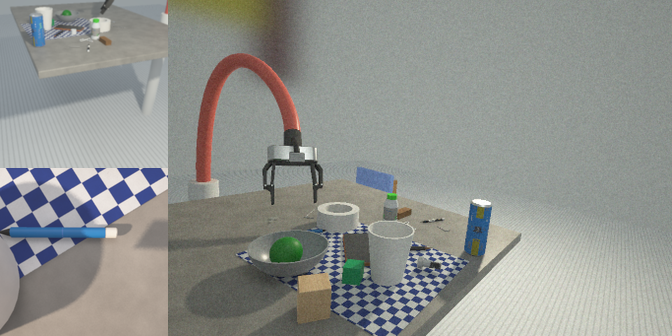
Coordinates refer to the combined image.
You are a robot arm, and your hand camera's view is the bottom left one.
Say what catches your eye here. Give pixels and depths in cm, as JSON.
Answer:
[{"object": "pen", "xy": [60, 232], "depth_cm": 17.2}]

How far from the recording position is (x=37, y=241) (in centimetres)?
18.0

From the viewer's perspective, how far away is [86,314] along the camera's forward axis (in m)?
0.173

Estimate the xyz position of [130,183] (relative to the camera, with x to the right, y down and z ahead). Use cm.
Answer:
(4.2, -6.2, 18.6)

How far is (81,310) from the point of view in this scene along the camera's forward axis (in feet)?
0.571

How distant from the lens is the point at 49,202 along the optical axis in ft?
0.603

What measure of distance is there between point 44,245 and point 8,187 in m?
0.062

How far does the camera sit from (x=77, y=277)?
17.7 centimetres

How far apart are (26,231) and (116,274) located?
0.281ft

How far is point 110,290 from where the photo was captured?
17.6 cm

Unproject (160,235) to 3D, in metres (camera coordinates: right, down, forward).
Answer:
(0.068, -0.015, 0.182)

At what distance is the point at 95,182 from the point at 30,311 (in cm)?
12.8

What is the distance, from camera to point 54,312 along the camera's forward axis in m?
0.174

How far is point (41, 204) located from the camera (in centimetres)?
18.4
